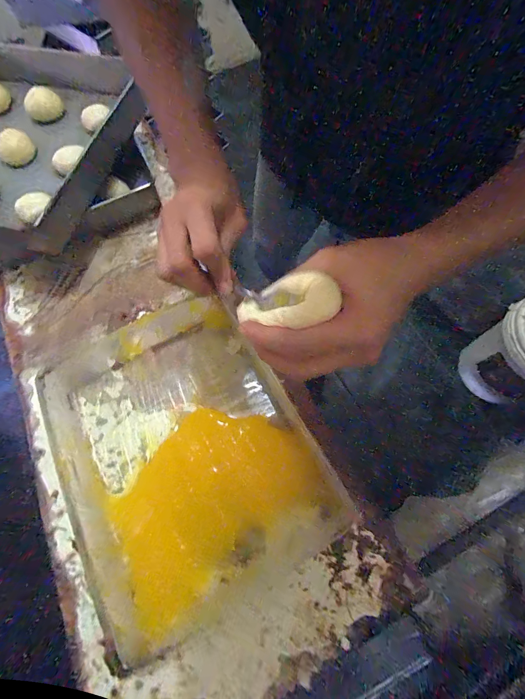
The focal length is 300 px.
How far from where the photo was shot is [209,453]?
42.5 cm

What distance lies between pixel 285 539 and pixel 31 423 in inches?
15.83

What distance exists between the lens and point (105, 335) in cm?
49.9

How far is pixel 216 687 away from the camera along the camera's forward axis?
32.6cm

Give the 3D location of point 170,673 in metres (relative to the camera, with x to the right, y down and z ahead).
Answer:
(-0.101, 0.358, 0.333)

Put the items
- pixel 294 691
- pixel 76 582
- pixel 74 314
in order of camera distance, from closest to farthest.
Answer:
pixel 294 691, pixel 76 582, pixel 74 314

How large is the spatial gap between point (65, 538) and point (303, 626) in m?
0.311

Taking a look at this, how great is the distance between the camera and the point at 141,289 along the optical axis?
528 mm

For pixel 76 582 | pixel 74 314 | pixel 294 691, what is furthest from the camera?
pixel 74 314

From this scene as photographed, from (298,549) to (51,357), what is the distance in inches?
18.17

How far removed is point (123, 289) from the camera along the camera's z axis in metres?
0.534

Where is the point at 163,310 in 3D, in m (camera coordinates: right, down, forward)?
(-0.167, -0.066, 0.508)

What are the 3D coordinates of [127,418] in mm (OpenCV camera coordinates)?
(-199, 102, 444)

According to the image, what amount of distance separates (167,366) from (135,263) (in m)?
0.218

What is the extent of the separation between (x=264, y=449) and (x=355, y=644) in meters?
0.228

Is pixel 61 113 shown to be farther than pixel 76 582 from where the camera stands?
Yes

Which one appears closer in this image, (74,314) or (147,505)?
(147,505)

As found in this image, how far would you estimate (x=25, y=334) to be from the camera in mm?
503

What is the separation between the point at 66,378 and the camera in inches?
18.26

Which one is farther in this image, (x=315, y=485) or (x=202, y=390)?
(x=202, y=390)

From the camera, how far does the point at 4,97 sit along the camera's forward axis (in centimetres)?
61.6

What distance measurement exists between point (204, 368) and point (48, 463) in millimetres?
255

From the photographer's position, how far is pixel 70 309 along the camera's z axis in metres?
0.526
